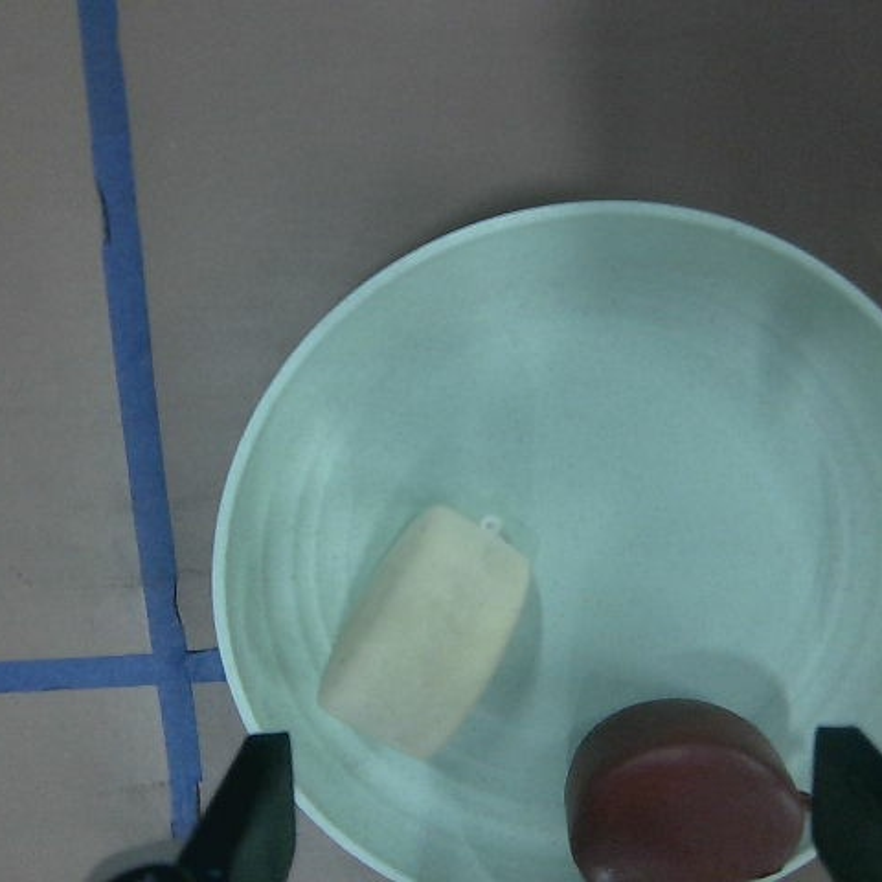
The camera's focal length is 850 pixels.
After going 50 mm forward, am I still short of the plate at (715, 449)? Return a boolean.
True

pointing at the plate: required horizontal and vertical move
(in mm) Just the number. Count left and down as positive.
[-53, -48]

